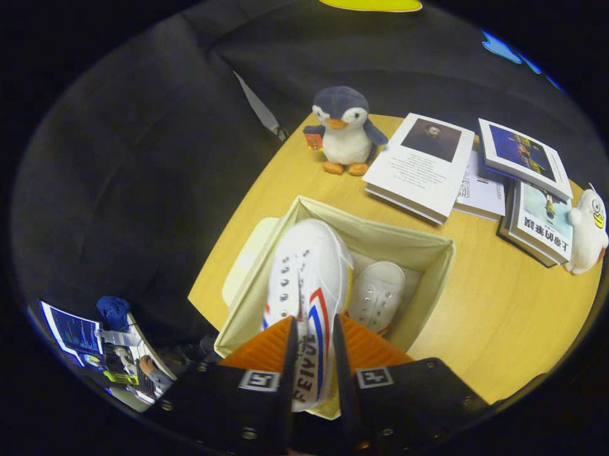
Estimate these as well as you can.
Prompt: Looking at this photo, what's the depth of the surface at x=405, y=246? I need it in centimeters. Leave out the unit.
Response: 22.0

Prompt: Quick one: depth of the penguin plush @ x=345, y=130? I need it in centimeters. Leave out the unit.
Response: 34.7

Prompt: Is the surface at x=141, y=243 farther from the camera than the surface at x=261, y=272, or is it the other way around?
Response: surface at x=141, y=243

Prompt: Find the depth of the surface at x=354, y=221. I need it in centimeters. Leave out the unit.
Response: 23.5

